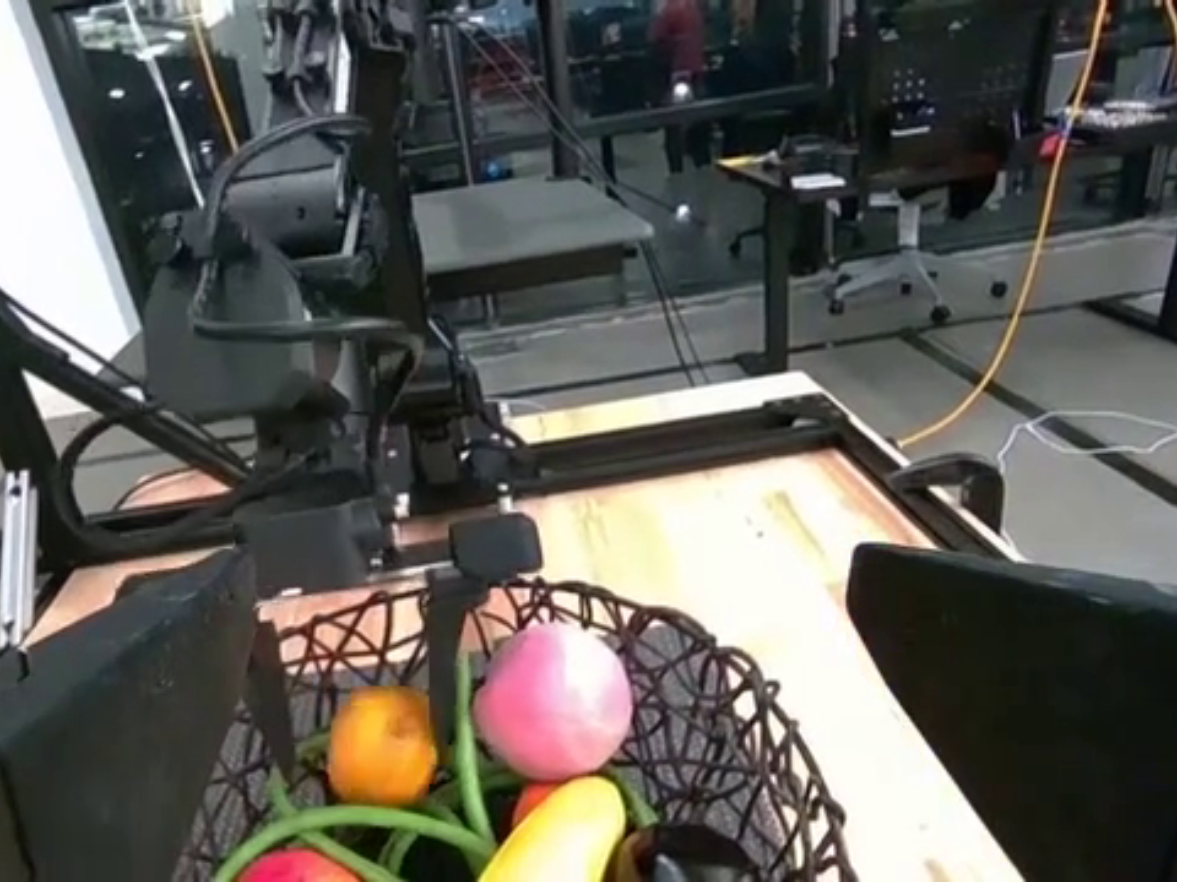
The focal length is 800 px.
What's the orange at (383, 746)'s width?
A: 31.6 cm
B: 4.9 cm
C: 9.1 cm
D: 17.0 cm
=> B
